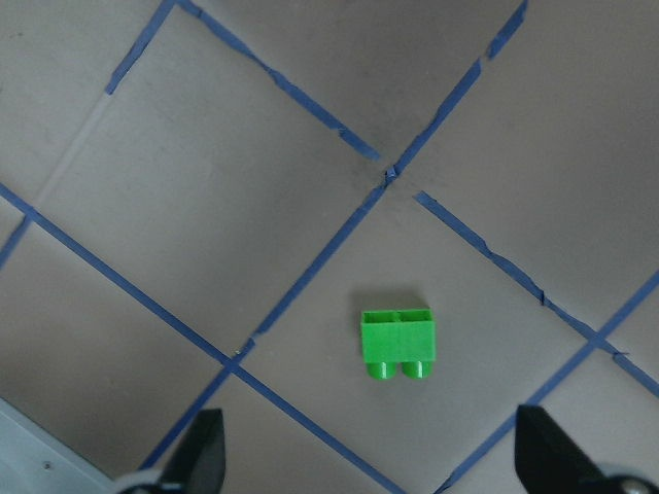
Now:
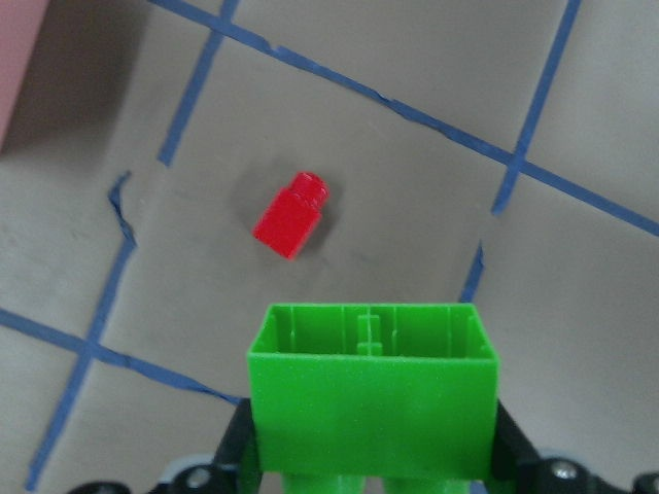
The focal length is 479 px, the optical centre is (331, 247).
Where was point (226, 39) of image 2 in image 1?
out of view
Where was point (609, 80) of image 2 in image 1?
out of view
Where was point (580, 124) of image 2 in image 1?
out of view
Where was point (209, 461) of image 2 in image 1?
on the gripper
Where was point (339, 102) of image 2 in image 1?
out of view
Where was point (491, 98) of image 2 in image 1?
out of view
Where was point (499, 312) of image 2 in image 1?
[521, 68]
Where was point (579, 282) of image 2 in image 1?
[609, 63]
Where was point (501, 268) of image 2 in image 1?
[538, 26]
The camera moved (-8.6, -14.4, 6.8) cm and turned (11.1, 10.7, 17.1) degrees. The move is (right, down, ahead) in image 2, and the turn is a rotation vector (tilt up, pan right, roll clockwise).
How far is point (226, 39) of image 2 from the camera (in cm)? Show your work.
In image 1: out of view, so can't triangulate
Depth by eye ≈ 33.4 cm
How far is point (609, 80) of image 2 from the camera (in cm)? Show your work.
In image 1: out of view, so can't triangulate
Depth by eye ≈ 37.2 cm
